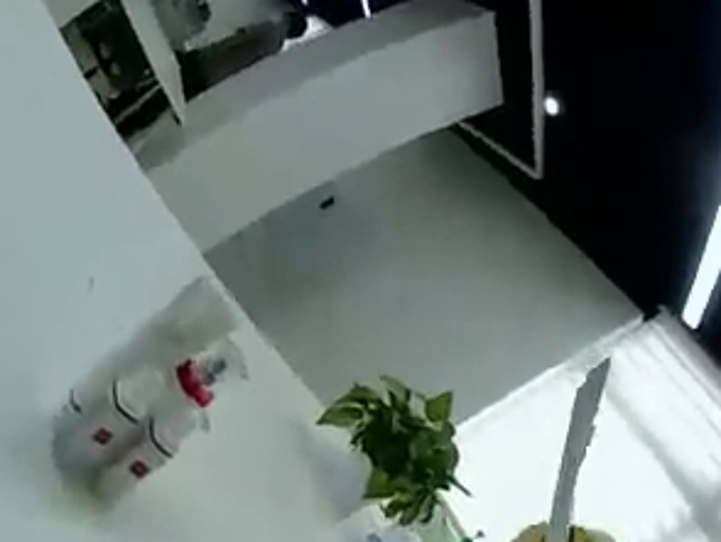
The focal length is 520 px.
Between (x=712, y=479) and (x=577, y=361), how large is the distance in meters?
1.020

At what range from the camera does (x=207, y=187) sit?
2841 millimetres

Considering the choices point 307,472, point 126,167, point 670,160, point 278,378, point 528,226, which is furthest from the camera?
point 528,226

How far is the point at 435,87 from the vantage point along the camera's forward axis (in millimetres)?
3005

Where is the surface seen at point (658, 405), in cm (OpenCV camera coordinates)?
(160.9, 70.3, 241.1)

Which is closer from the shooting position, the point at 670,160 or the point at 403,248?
the point at 670,160

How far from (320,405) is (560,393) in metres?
1.487

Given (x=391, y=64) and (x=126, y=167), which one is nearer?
(x=126, y=167)

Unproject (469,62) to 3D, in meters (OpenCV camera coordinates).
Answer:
(0.563, -1.295, 2.967)

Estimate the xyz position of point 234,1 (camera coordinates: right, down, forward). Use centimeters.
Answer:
(-186.0, -347.0, 591.4)

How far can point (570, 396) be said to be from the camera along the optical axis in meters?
2.607

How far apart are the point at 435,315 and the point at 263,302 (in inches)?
46.66

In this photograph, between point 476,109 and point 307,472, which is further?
point 476,109

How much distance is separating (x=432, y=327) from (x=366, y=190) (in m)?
1.367

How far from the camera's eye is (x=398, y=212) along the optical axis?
12.236 feet

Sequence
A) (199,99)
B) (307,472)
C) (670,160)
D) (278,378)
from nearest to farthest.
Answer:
(307,472)
(278,378)
(670,160)
(199,99)

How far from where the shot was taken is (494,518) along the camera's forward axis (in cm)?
231.0

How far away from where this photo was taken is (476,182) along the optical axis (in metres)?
3.779

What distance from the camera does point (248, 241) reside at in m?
3.905

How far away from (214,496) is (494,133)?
3710 millimetres

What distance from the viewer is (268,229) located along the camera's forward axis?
12.918 feet

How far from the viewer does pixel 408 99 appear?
2999mm

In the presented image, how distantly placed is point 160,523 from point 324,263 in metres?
3.156
